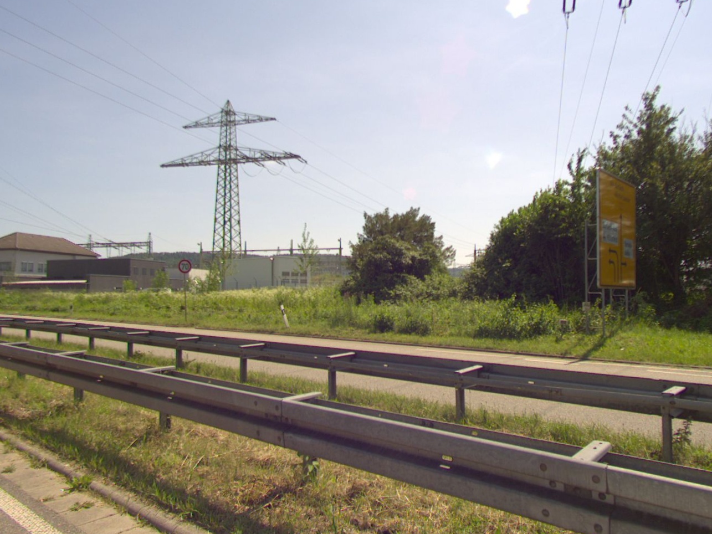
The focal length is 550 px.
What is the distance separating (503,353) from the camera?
15925 mm

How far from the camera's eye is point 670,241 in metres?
22.5

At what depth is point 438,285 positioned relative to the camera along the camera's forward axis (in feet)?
94.6

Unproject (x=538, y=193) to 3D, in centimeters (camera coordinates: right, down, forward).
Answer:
(832, -327, 2503)

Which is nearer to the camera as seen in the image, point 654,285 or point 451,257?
point 654,285

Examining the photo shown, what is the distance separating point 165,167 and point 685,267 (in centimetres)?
6046

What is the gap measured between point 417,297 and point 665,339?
1428 cm

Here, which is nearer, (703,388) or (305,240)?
(703,388)

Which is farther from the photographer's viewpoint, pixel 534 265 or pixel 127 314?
pixel 127 314

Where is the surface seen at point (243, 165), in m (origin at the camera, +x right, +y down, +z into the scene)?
(-13.52, -11.82, 67.30)

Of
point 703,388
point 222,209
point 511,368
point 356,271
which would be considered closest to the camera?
point 703,388

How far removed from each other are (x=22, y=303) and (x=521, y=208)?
153ft

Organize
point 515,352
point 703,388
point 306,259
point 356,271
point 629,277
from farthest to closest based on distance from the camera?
point 306,259 → point 356,271 → point 629,277 → point 515,352 → point 703,388

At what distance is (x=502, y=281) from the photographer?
2586cm

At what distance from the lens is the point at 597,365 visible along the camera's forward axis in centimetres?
1322

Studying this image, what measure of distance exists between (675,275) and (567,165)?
21.3 feet

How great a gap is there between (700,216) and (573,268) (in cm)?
574

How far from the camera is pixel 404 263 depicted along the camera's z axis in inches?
1195

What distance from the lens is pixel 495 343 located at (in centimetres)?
1695

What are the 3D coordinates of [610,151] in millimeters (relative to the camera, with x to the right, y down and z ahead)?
(11132, -4896, 23887)

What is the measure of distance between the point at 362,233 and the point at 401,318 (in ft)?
53.7

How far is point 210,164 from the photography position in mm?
66812

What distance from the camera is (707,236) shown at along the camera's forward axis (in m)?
22.9
